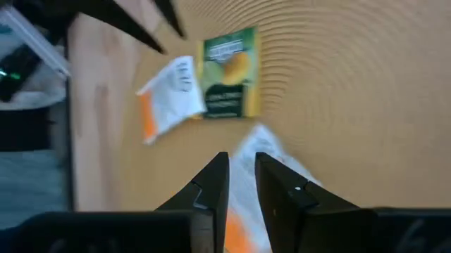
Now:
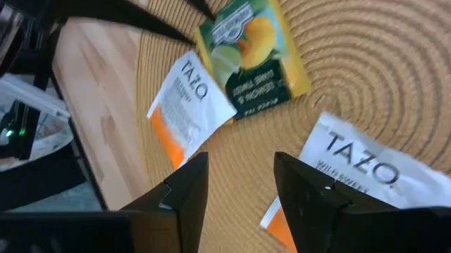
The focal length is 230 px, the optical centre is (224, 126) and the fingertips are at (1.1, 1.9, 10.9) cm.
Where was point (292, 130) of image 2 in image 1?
[240, 136]
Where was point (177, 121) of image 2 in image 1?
[161, 103]
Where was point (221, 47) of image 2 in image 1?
[212, 62]
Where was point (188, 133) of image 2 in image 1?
[166, 115]
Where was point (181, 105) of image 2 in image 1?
[168, 92]
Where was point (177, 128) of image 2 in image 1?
[158, 108]
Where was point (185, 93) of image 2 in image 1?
[174, 85]
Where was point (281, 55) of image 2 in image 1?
[249, 84]
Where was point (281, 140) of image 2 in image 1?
[229, 142]
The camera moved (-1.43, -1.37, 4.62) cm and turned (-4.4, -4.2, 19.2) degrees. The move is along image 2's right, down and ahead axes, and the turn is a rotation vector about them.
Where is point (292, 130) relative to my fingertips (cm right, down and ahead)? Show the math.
Same point in image 1: (240, 136)
Lens distortion: small
With the camera's turn undone = (240, 136) rotated by (4.4, 4.2, -19.2) degrees = (256, 110)
Shift in x = 256 - 292 = -36 px
Pixels from centre = 256 - 224 = 32 px
Depth = (focal length * move right - pixels from centre * move ahead) / shift = (230 * (-1.43) - 32 * 4.62) / (-36) = (-328.9 - 147.84) / (-36) = -476.74 / (-36) = 13.2 cm
Right of the camera = (x - centre x) * depth / focal length = (292 - 224) * 13.2 / 230 = 3.9 cm
Down from the camera = (y - centre y) * depth / focal length = (130 - 126) * 13.2 / 230 = 0.2 cm
From the fingertips = (right, down, depth) - fingertips = (3.9, 0.2, 13.2) - (1.1, 1.9, 10.9) = (2.8, -1.7, 2.3) cm
If I closed now, would that point be between the fingertips? no
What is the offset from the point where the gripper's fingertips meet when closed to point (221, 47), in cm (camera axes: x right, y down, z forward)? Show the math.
Same point in image 1: (212, 62)
Lens distortion: small
With the camera's turn undone = (212, 62) rotated by (4.4, 4.2, -19.2) degrees = (205, 48)
Shift in x = 205 - 221 = -16 px
Pixels from centre = 205 - 224 = -19 px
Depth = (focal length * move right - pixels from centre * move ahead) / shift = (230 * (-1.43) - (-19) * 4.62) / (-16) = (-328.9 - (-87.78)) / (-16) = -241.12 / (-16) = 15.1 cm
Right of the camera = (x - centre x) * depth / focal length = (221 - 224) * 15.1 / 230 = -0.2 cm
Down from the camera = (y - centre y) * depth / focal length = (47 - 126) * 15.1 / 230 = -5.2 cm
From the fingertips = (right, down, depth) - fingertips = (-0.2, -5.2, 15.1) - (1.1, 1.9, 10.9) = (-1.3, -7.1, 4.2) cm
If I closed now, would that point be between the fingertips? no
